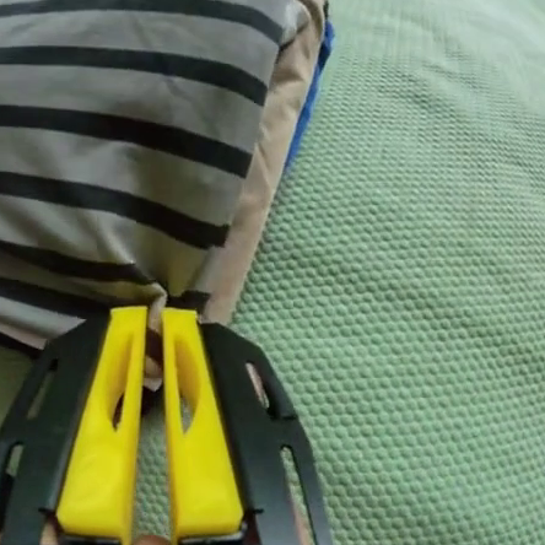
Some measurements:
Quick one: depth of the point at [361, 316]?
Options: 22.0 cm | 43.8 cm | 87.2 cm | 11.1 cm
22.0 cm
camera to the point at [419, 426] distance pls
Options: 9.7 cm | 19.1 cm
19.1 cm
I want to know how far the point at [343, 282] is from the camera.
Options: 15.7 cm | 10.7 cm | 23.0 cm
23.0 cm
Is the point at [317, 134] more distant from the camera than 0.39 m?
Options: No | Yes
No
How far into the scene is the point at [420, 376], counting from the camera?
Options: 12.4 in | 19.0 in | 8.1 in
8.1 in
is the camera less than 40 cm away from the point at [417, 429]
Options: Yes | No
Yes
